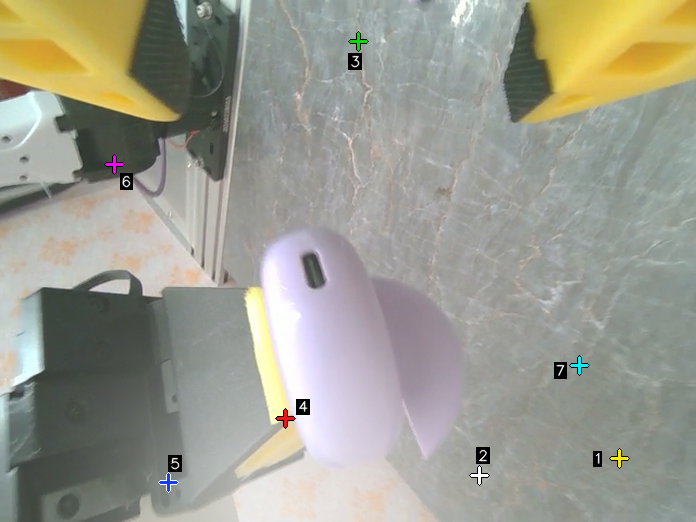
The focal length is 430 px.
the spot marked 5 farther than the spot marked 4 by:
0.8 inches
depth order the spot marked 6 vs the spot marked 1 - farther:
the spot marked 6
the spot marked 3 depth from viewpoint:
11.7 inches
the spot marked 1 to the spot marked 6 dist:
18.2 inches
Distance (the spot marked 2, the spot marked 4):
15.0 inches
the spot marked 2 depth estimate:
16.2 inches
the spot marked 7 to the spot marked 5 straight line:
10.2 inches
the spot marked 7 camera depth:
11.1 inches
